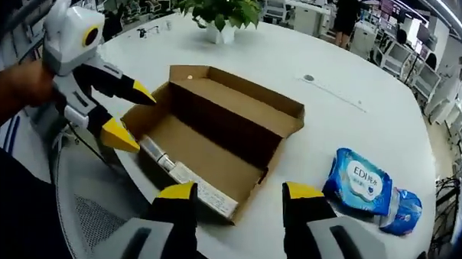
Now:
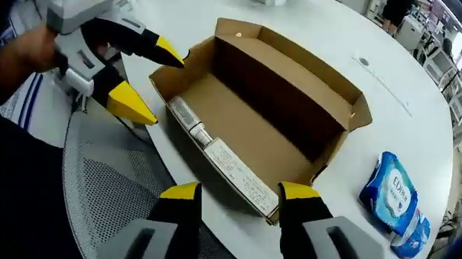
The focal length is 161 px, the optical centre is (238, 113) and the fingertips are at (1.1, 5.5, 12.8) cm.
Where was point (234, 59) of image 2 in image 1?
[187, 99]
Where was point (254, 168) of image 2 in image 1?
[210, 181]
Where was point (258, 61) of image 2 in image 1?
[206, 98]
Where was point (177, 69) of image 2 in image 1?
[147, 109]
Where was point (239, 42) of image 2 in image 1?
[190, 84]
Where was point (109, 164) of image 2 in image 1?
[95, 201]
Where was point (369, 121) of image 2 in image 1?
[302, 125]
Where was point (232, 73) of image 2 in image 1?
[187, 111]
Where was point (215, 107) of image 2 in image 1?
[175, 140]
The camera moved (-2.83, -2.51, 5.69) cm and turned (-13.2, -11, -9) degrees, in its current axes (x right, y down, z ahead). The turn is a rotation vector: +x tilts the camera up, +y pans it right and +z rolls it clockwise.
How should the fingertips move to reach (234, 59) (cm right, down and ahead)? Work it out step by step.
Match in image 1: (187, 99)
Lens distortion: too large to triangulate
Estimated depth ≈ 29.4 cm
Right of the camera ≈ -0.8 cm
Down from the camera ≈ -10.3 cm
From the fingertips = (right, down, depth) − fingertips = (-0.8, -10.3, 29.4) − (1.1, 5.5, 12.8) = (-1.9, -15.8, 16.6) cm
If I closed now, would that point be between the fingertips? no
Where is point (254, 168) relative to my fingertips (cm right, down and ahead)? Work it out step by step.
Match in image 1: (210, 181)
Lens distortion: too large to triangulate
Estimated depth ≈ 24.6 cm
Right of the camera ≈ 2.5 cm
Down from the camera ≈ 8.8 cm
From the fingertips = (right, down, depth) − fingertips = (2.5, 8.8, 24.6) − (1.1, 5.5, 12.8) = (1.4, 3.3, 11.8) cm
If I closed now, would that point be between the fingertips? no
